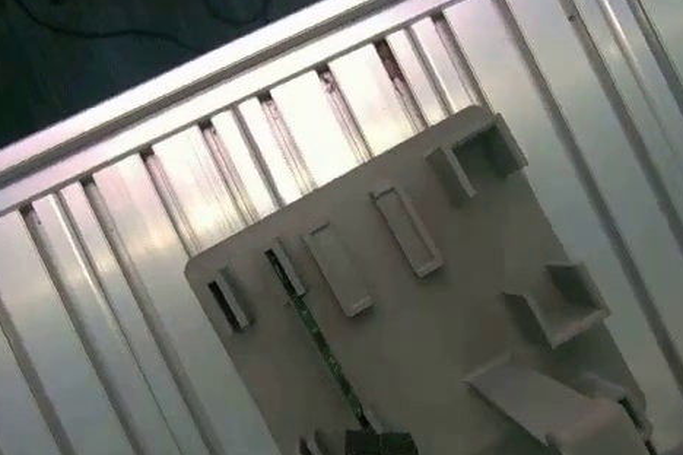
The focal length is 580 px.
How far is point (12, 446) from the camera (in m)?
0.34
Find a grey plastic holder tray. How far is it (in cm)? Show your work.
Position in the image: (453, 312)
Endpoints: (278, 442), (587, 273)
Size in pixels = √((587 - 278)² + (442 - 273)²) = 352 px
True size ≈ 20.1 cm
Depth = focal length · true size / size in pixels = 580 · 20.1 / 352 = 33.1 cm
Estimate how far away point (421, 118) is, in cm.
36.1
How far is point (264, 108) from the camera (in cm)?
36.1
